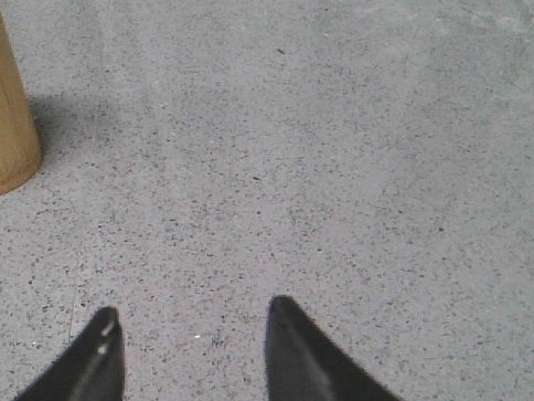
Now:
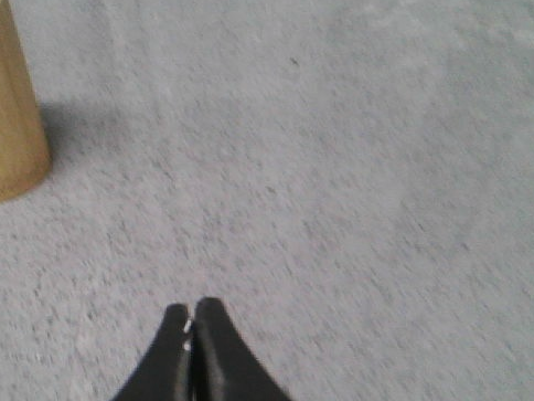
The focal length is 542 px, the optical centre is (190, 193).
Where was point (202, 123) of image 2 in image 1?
[189, 114]
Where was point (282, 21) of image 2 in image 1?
[269, 10]
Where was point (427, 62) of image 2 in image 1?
[410, 49]
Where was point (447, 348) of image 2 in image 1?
[422, 327]
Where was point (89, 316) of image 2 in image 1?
[82, 304]
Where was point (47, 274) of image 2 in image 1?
[41, 265]
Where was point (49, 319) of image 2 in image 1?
[43, 307]
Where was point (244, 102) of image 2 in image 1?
[230, 92]
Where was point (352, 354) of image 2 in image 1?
[332, 334]
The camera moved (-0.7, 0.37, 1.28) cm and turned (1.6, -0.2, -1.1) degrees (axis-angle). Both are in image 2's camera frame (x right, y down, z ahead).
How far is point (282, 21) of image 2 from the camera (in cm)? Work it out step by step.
Same point in image 1: (269, 10)
Lens distortion: small
With the camera's turn undone = (269, 10) rotated by (-1.6, 0.2, 1.1) degrees = (274, 28)
Disparity in x = 274 - 282 = -8 px, too small to triangulate
Depth: about 56.2 cm
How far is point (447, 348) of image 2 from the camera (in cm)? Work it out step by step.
Same point in image 1: (422, 327)
Lens distortion: small
With the camera's turn undone = (422, 327) rotated by (-1.6, 0.2, 1.1) degrees = (423, 348)
Disparity in x = 423 - 447 = -24 px
Pixels from centre = 423 - 190 = 233 px
Depth = (focal length * move right - pixels from centre * move ahead) / disparity = (542 * (-0.7) - 233 * 1.28) / (-24) = (-379.4 - 298.24) / (-24) = -677.64 / (-24) = 28.2 cm
